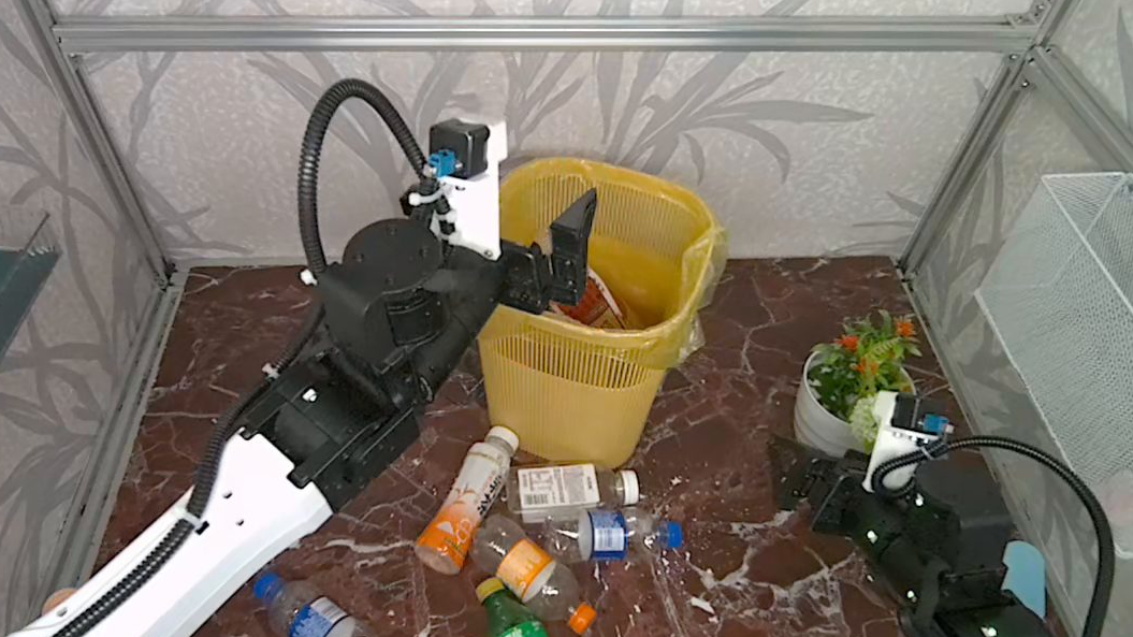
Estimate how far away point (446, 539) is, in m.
0.885
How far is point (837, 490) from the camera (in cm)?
69.3
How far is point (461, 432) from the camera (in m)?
1.040
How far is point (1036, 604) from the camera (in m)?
0.890
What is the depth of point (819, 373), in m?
0.992
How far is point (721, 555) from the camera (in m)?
0.932
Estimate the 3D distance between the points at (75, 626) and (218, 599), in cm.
7.1
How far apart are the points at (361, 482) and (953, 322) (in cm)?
105.1
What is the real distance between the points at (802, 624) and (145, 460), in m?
0.820
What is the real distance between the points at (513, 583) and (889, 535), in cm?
38.4
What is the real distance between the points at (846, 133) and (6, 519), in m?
1.177
